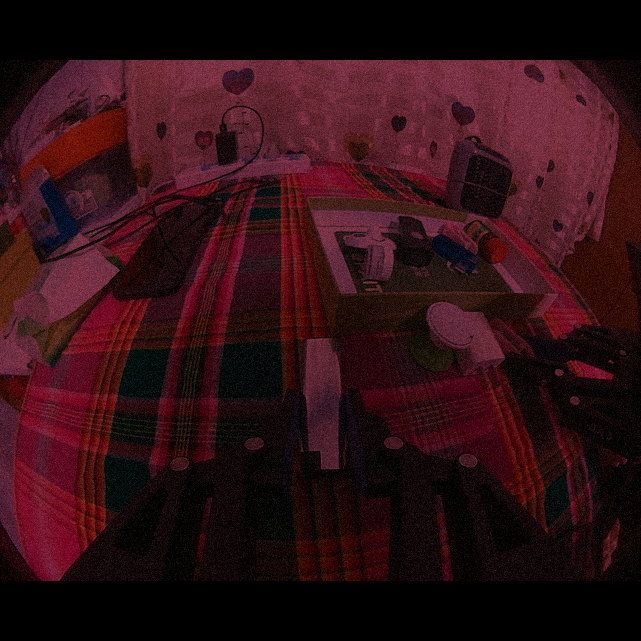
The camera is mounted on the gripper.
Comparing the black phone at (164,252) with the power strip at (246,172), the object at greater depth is the power strip.
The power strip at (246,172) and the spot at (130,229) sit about 0.22 metres from each other.
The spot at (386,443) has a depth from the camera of 0.07 metres.
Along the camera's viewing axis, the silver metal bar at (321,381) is 0.12 metres out.
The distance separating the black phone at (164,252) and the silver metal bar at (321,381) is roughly 0.19 metres.
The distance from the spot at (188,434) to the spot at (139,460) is 0.04 metres.
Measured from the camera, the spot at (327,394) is 0.12 metres away.
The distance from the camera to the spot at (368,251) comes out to 0.18 metres.
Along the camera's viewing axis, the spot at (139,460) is 0.10 metres out.
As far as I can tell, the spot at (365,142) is 0.42 metres from the camera.
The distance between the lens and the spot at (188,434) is 0.11 metres.
